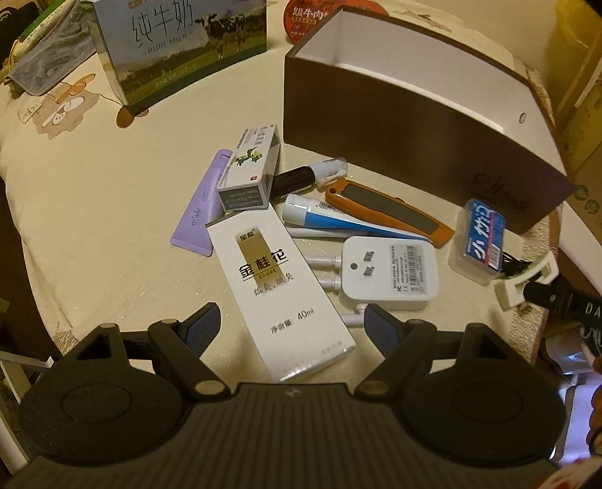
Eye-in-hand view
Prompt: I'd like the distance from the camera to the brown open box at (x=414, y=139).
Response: 25.0 cm

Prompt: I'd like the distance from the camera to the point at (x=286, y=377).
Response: 16.2 cm

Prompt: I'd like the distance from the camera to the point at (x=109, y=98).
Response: 38.2 cm

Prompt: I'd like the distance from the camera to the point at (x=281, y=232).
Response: 22.1 cm

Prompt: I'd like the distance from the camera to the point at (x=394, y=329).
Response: 10.2 cm

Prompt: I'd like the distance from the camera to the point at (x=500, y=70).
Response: 29.8 cm

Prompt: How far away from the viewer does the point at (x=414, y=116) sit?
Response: 22.6 cm

